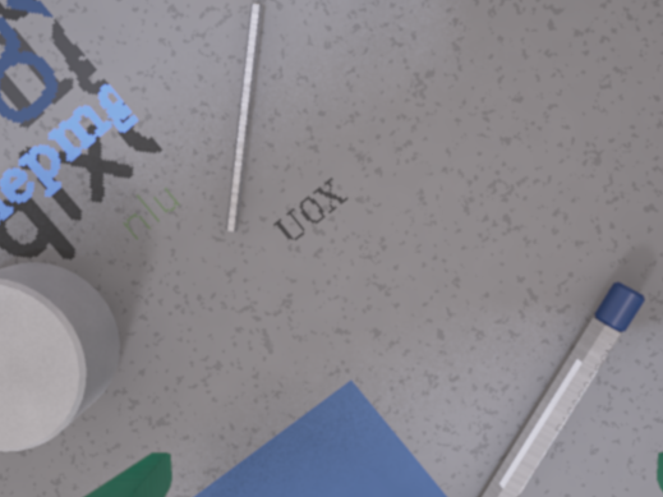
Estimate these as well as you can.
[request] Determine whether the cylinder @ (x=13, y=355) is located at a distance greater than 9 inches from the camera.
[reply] No
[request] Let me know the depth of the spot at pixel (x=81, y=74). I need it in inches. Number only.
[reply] 7.6
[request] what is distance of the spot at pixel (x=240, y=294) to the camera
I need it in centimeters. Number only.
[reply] 20.0
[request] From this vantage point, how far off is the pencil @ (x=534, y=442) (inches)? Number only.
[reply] 7.5
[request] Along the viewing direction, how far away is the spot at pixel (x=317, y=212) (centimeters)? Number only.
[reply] 19.5
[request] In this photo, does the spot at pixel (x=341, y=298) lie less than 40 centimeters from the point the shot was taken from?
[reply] Yes
